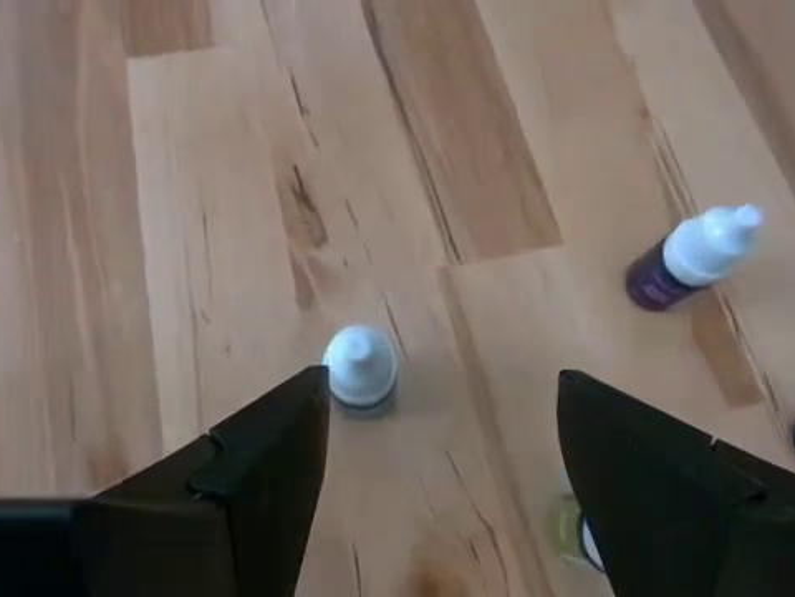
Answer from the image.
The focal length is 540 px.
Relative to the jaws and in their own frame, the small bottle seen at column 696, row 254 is 6.6 cm to the right, 2.0 cm up and 4.0 cm forward.
